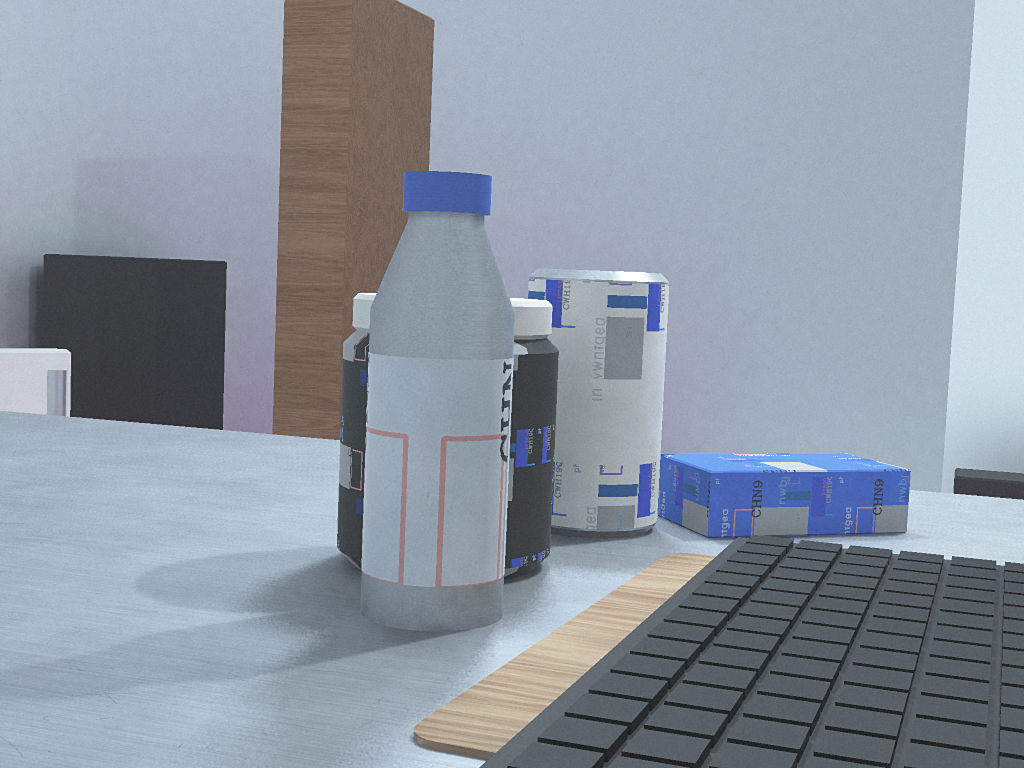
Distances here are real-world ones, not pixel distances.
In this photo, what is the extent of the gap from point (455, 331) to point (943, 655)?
17.9 centimetres

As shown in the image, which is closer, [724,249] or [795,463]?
[795,463]

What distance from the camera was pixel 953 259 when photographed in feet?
19.03

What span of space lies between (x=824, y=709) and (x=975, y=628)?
0.10 metres

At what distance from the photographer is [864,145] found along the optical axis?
5.42 meters

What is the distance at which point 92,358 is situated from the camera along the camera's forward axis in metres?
3.45

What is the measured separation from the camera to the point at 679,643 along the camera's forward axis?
0.38 meters

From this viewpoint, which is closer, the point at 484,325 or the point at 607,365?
the point at 484,325

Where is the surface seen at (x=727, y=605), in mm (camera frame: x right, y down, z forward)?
(67, 69, 422)

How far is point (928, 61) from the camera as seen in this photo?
5.59 metres

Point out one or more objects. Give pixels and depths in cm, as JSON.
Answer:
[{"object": "box", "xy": [782, 494], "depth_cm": 63.9}]

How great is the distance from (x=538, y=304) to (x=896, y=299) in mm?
5342

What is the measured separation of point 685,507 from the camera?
651 mm

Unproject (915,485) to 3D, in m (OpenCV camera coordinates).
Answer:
(1.734, 0.436, 5.796)

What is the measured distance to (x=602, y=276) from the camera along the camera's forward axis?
1.986 feet

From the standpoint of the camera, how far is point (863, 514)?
2.146ft

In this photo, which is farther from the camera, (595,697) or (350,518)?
(350,518)

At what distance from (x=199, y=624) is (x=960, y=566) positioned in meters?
0.28
